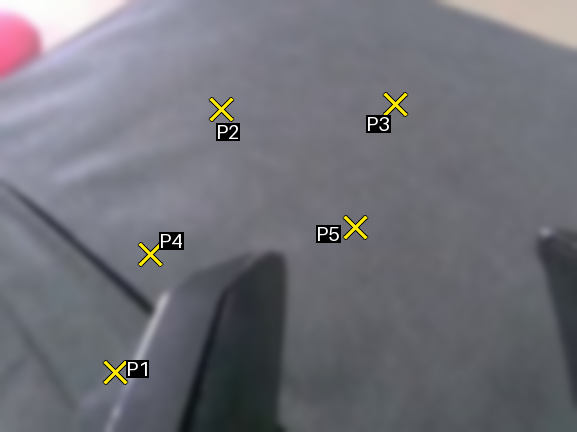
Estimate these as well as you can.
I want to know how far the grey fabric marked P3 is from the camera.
229 millimeters
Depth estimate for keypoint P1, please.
65 millimeters
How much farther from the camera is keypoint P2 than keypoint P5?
57 millimeters
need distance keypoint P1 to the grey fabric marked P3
184 millimeters
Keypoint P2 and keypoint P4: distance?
76 millimeters
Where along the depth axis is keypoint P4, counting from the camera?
192 millimeters
